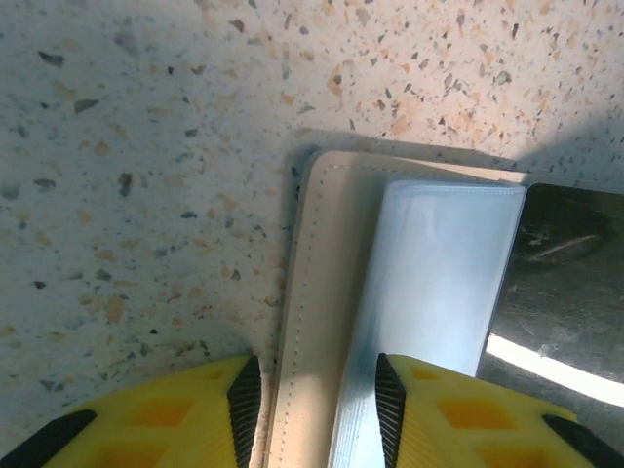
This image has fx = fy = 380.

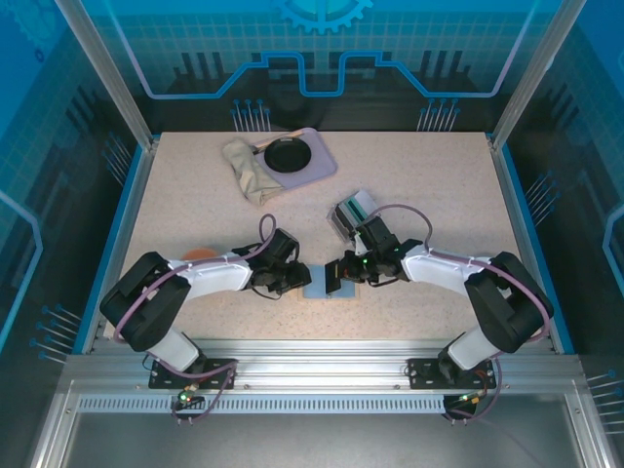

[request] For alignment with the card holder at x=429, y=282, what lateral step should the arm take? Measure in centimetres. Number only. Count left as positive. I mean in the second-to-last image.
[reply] -3.0
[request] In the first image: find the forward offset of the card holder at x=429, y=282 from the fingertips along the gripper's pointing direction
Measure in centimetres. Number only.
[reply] 2.0
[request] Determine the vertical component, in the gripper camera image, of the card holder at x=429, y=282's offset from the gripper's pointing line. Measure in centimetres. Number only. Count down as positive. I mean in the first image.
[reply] -1.4
